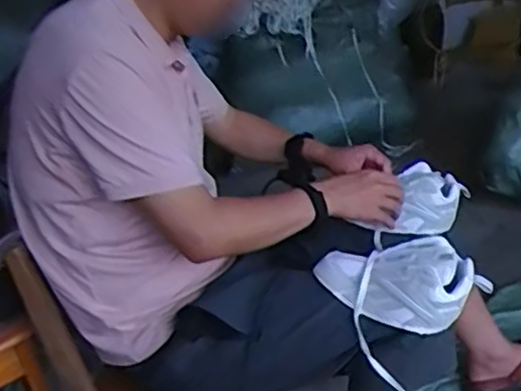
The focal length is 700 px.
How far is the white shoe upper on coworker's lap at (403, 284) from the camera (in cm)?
125.3
